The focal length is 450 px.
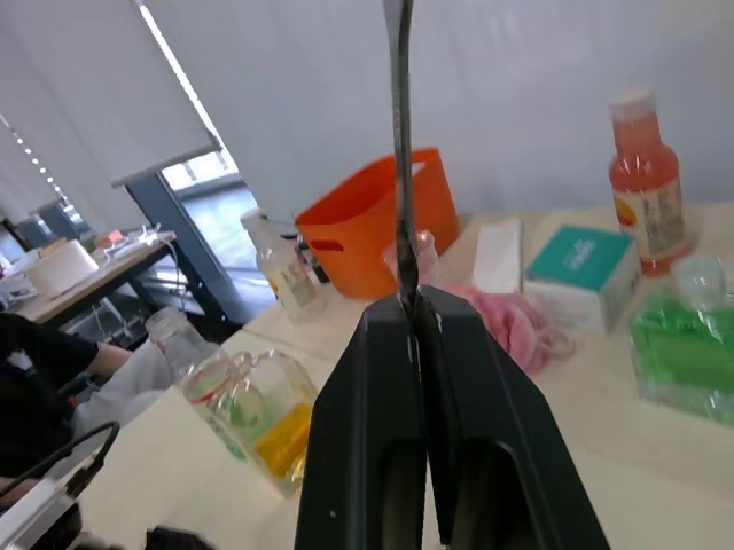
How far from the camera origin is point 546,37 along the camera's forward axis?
67.2cm

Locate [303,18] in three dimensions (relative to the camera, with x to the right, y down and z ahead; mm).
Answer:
(-134, -531, 945)

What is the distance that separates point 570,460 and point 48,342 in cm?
124.1

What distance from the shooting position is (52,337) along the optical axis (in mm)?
1040

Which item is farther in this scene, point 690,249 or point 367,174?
point 367,174

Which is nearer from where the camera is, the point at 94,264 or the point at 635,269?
the point at 635,269

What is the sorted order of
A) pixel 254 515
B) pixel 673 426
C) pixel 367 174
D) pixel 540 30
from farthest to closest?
pixel 367 174 → pixel 540 30 → pixel 254 515 → pixel 673 426

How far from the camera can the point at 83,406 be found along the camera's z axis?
100.0cm

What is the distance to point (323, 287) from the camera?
0.814 meters

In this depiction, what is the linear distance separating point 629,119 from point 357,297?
0.439 metres

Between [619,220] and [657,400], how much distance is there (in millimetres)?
206

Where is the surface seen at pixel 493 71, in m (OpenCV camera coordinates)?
(0.214, -0.335, 0.756)

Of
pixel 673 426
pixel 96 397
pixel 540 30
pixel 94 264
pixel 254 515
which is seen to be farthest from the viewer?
pixel 94 264

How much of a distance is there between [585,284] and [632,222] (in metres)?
0.096

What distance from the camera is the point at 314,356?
64.2 centimetres

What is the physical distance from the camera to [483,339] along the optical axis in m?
0.073

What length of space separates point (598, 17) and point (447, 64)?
0.844 ft

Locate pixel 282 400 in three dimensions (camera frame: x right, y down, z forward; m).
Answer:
(-0.081, 0.126, 0.436)

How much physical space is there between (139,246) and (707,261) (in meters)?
1.949

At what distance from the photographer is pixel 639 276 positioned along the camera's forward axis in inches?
19.29

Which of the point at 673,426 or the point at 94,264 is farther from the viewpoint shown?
the point at 94,264

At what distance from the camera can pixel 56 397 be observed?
3.207 feet

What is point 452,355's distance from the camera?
0.223 ft
